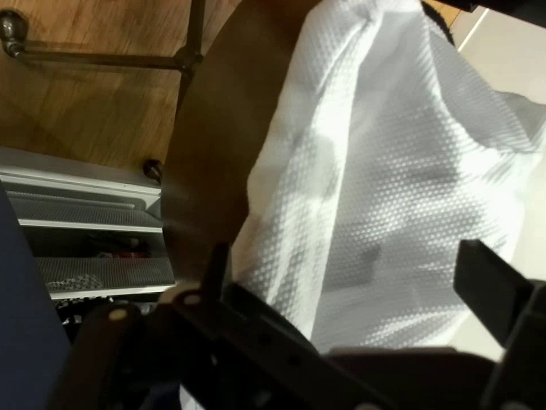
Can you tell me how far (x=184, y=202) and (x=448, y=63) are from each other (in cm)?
32.5

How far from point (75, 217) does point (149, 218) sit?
187 mm

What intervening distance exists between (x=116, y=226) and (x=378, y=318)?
71.9 cm

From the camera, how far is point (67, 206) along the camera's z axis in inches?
31.99

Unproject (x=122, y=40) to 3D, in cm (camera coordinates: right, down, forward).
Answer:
(-30.6, -33.4, 84.5)

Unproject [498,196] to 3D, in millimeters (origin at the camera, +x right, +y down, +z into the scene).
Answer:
(101, -4, 189)

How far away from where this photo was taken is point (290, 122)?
0.161 metres

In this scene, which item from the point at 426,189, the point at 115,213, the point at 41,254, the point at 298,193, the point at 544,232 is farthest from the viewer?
the point at 544,232

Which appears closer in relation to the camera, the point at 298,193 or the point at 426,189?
the point at 298,193

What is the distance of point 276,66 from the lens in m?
0.367

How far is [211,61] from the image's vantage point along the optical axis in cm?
47.8

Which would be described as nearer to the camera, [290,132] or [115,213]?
[290,132]

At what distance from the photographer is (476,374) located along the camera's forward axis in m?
0.089

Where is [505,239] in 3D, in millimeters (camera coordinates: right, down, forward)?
(106, 16, 192)

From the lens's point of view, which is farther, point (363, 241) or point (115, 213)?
point (115, 213)

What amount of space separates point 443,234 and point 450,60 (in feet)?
0.361

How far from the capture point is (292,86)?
16.5 centimetres

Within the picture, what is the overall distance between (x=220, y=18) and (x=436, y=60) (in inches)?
29.83

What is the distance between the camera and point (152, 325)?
108 mm

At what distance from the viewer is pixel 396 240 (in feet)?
0.629

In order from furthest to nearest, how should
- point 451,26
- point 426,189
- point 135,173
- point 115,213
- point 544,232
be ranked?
point 451,26
point 544,232
point 135,173
point 115,213
point 426,189

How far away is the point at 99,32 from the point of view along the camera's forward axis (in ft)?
2.664

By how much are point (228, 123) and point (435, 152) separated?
0.868 ft
